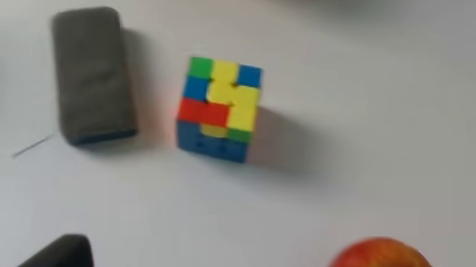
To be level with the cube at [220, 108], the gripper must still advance 270 mm.
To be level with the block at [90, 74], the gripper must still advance 313 mm.
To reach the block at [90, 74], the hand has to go left.
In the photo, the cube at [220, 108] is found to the left of the gripper.
